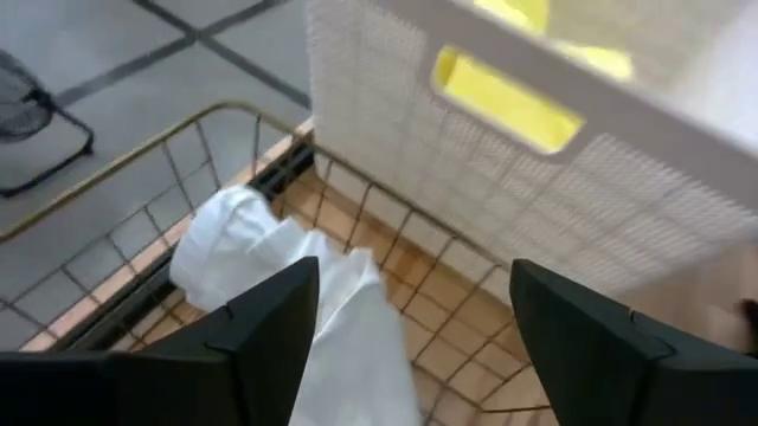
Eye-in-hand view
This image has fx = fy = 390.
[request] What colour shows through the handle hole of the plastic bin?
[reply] Bright yellow
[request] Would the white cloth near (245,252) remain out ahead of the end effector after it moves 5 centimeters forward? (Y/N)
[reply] Y
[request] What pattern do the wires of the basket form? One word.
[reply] Grid
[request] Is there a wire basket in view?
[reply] Yes, there is a wire basket in view.
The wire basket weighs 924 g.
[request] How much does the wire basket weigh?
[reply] The wire basket weighs 924 g.
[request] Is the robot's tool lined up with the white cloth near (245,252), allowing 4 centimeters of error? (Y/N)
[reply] N
